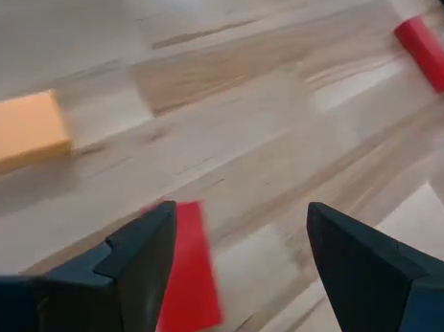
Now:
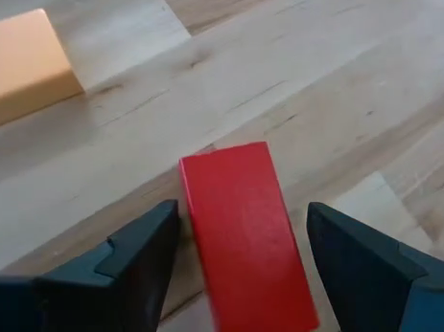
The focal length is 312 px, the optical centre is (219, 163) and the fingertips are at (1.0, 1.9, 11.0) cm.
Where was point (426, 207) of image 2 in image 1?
[299, 247]
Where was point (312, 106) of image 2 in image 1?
[233, 174]
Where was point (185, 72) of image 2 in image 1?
[148, 143]
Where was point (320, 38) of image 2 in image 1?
[242, 127]
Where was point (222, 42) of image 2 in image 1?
[176, 123]
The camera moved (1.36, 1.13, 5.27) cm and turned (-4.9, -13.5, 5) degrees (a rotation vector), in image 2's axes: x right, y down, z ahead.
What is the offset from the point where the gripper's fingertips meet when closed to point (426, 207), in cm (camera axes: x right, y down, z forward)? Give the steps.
In image 1: (299, 247)
Lens distortion: small
With the camera's turn undone = (299, 247) rotated by (4.9, 13.5, -5) degrees = (388, 214)
Parallax in x = 388 − 426 = -38 px
Pixels from centre = 388 − 219 = 169 px
Depth = (focal length × move right − pixels from centre × move ahead) ÷ parallax = (312 × 1.36 − 169 × 5.27) ÷ (-38) = (424.32 − 890.63) ÷ (-38) = -466.31 ÷ (-38) = 12.3 cm
Right of the camera = (x − centre x) × depth ÷ focal length = (426 − 219) × 12.3 ÷ 312 = 8.2 cm
Down from the camera = (y − centre y) × depth ÷ focal length = (207 − 163) × 12.3 ÷ 312 = 1.7 cm
Offset = (right, down, depth) − fingertips = (8.2, 1.7, 12.3) − (1.0, 1.9, 11.0) = (7.2, -0.2, 1.3) cm
Between the fingers? no
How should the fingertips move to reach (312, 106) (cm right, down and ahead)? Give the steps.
In image 1: (233, 174)
Lens distortion: small
With the camera's turn undone = (233, 174) rotated by (4.9, 13.5, -5) degrees = (309, 142)
Parallax in y = 142 − 106 = 36 px
Pixels from centre = 142 − 163 = -21 px
Depth = (focal length × move down − pixels from centre × move ahead) ÷ parallax = (312 × 1.13 − (-21) × 5.27) ÷ 36 = (352.56 − (-110.67)) ÷ 36 = 463.23 ÷ 36 = 12.9 cm
Right of the camera = (x − centre x) × depth ÷ focal length = (312 − 219) × 12.9 ÷ 312 = 3.8 cm
Down from the camera = (y − centre y) × depth ÷ focal length = (106 − 163) × 12.9 ÷ 312 = -2.4 cm
Offset = (right, down, depth) − fingertips = (3.8, -2.4, 12.9) − (1.0, 1.9, 11.0) = (2.8, -4.3, 1.9) cm
Between the fingers? no
